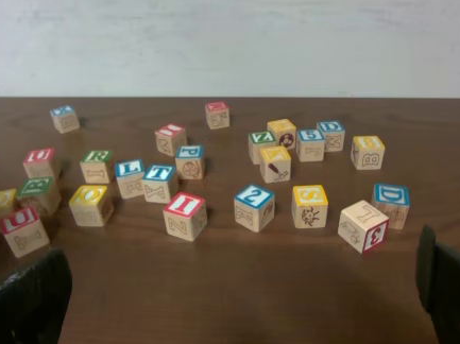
The yellow-topped cube @ (91, 208) lies to the gripper's left.
